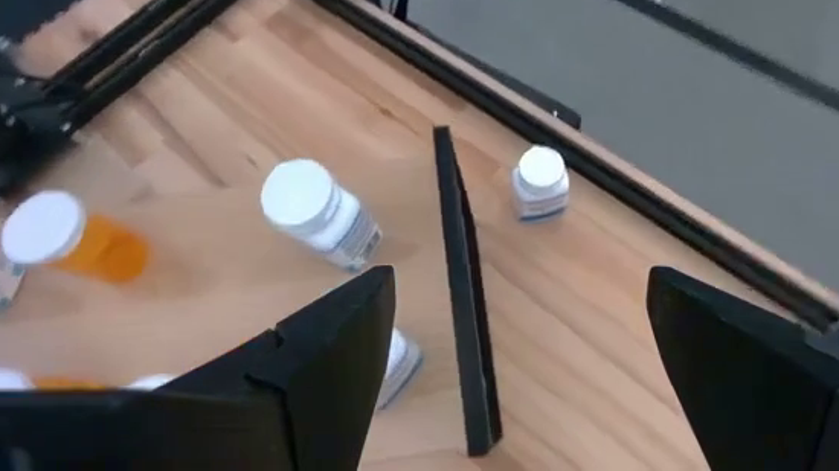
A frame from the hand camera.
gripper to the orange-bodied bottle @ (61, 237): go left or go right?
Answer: left
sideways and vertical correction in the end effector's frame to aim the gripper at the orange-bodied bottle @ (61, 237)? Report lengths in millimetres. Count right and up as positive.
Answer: (-254, -65)
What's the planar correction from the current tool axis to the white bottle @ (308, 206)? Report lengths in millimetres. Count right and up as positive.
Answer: (-101, -40)
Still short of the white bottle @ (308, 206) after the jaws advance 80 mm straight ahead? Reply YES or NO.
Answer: YES.
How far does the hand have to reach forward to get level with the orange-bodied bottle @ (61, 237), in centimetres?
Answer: 16.2
